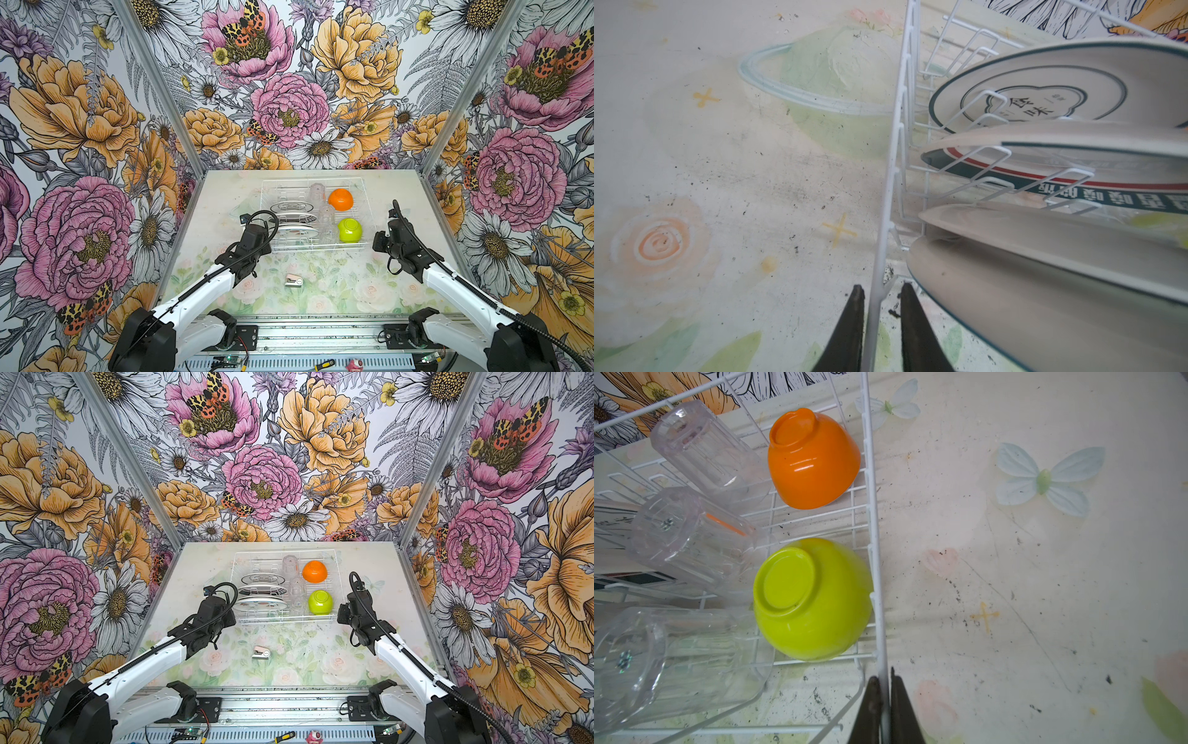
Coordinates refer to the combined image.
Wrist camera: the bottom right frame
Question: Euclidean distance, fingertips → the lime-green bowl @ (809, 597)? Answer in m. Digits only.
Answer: 0.076

